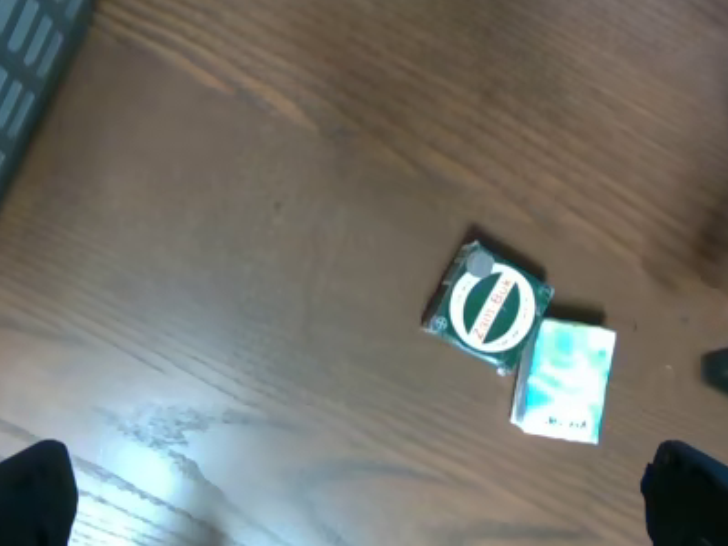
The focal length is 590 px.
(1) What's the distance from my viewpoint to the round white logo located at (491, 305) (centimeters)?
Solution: 37.9
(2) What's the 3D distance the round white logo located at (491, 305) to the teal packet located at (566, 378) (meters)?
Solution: 0.067
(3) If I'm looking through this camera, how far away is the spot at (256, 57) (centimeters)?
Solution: 38.4
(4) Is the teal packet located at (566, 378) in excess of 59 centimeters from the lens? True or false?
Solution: false
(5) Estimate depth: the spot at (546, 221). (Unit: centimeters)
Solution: 40.9
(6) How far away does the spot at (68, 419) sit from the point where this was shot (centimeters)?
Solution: 36.8
